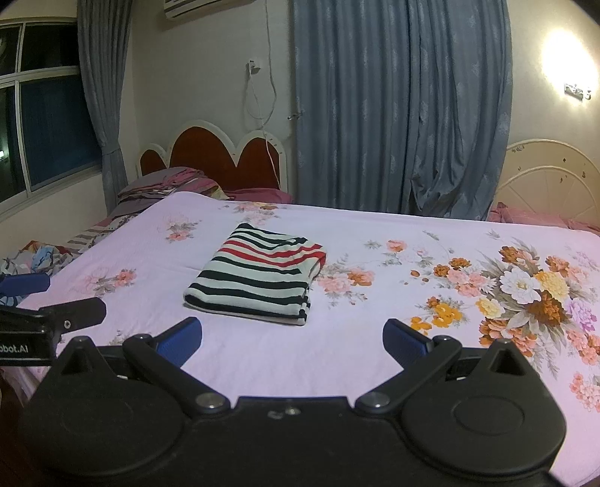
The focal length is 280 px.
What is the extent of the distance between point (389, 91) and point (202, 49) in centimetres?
148.1

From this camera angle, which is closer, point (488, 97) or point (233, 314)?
point (233, 314)

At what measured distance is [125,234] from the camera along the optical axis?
74.5 cm

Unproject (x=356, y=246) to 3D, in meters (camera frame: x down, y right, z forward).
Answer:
(-0.025, 0.153, 0.688)

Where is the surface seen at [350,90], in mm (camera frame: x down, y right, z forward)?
(-1067, 356, 1548)

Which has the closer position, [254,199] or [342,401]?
[342,401]

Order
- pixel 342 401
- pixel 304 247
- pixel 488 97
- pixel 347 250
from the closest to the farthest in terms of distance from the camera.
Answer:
pixel 342 401, pixel 304 247, pixel 347 250, pixel 488 97

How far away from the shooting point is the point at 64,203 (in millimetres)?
1559

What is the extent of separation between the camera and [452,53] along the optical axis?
1.176 metres

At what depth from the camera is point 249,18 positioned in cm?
149.6

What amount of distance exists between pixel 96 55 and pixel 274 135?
1.699 metres

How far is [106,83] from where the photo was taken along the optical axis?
61.76 inches

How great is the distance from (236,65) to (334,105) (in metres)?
0.828

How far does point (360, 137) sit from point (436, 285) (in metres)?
1.428

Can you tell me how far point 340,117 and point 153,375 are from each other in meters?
1.866

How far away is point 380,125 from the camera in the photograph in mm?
1609

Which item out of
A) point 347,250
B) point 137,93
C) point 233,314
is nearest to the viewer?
point 233,314

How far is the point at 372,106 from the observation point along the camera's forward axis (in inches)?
61.30

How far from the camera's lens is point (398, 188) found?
1759mm

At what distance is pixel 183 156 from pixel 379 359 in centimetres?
221.3

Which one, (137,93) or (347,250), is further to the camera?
(137,93)

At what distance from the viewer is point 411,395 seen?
0.061 meters

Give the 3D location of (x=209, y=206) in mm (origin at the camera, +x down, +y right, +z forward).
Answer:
(-175, -297, 932)
